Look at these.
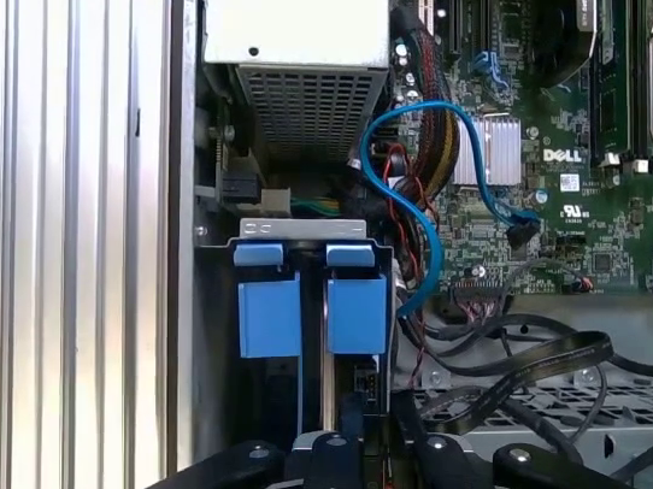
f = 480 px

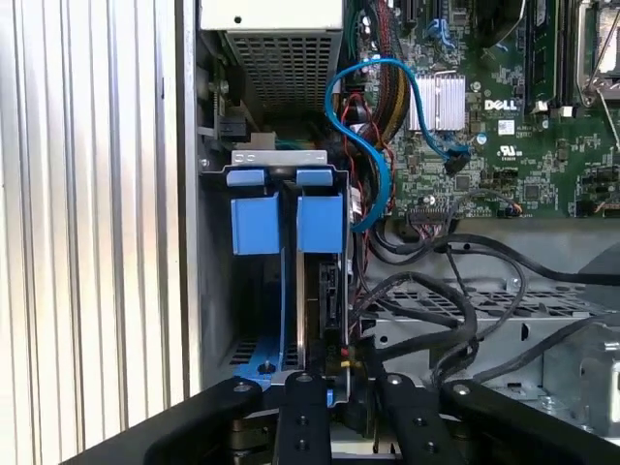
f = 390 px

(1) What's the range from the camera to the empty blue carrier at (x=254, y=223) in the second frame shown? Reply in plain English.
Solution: Maybe 0.178m.
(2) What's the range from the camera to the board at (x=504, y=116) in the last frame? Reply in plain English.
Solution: About 0.311m.
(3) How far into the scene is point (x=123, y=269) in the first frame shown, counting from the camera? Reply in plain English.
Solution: The depth is 0.316m.
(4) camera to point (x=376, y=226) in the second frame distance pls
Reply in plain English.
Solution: 0.315m, roughly.
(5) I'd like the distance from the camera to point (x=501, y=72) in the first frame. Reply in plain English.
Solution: About 0.316m.
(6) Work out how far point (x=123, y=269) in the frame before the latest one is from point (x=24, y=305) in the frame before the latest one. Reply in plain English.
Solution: About 0.066m apart.
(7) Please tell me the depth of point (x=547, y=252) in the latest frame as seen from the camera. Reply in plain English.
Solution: The camera is 0.330m from point (x=547, y=252) in the latest frame.
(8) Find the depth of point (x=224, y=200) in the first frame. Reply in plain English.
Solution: 0.185m, roughly.
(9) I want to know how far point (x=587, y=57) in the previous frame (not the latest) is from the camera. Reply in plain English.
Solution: Around 0.253m.
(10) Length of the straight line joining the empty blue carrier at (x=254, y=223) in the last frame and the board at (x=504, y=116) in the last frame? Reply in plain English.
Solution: Estimated: 0.246m.
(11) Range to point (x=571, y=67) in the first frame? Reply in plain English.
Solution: Roughly 0.263m from the viewpoint.
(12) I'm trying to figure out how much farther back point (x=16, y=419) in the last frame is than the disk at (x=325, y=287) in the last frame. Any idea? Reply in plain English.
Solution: Around 0.151m deeper.
